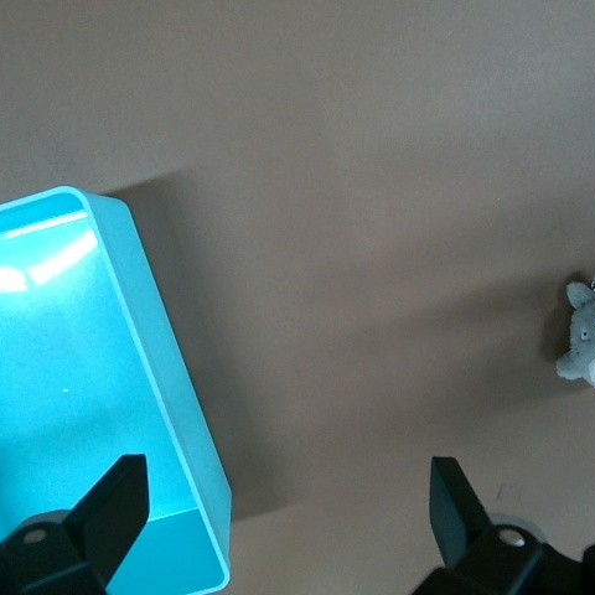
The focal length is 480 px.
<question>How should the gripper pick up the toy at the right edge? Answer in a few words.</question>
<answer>Squeeze its body gently.</answer>
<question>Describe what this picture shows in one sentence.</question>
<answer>A bright blue open container sits on a plain grey-brown surface, with a small grey plush toy partly in view at the right edge and two black gripper fingers at the bottom.</answer>
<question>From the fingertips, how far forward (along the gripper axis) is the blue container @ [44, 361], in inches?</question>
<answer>That'd be 10.2in.</answer>
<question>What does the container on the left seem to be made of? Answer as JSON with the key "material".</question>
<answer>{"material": "plastic"}</answer>
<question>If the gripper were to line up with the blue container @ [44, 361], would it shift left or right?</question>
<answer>Should be left.</answer>
